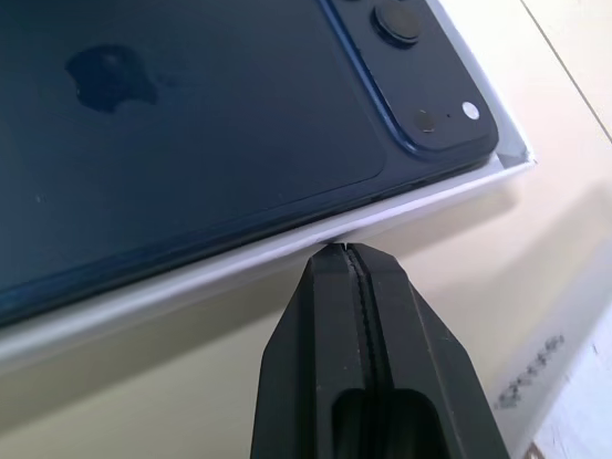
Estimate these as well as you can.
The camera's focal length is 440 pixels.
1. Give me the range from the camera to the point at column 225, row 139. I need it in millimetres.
90 mm
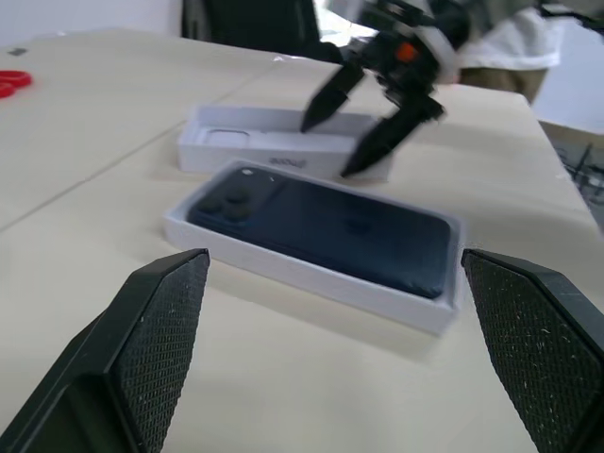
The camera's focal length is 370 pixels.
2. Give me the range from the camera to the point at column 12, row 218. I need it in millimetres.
244 mm
